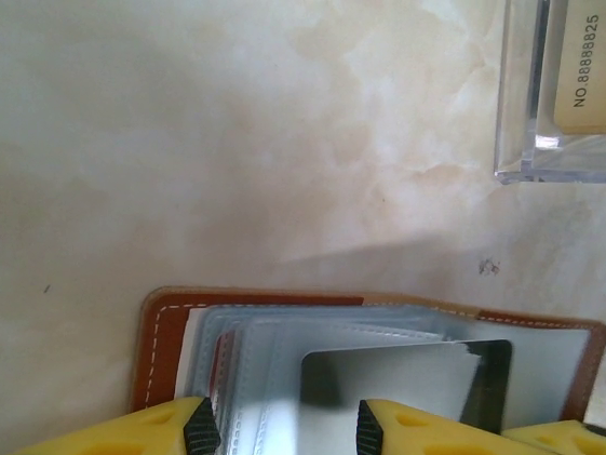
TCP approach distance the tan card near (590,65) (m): 0.06
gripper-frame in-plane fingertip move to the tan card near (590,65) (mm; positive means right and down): (85, -70)
